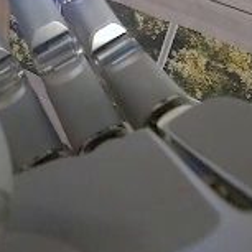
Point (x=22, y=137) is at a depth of 11.4 centimeters.
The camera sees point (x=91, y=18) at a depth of 12.9 centimeters.
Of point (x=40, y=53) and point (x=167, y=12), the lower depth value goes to point (x=40, y=53).
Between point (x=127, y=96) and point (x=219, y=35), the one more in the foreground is point (x=127, y=96).
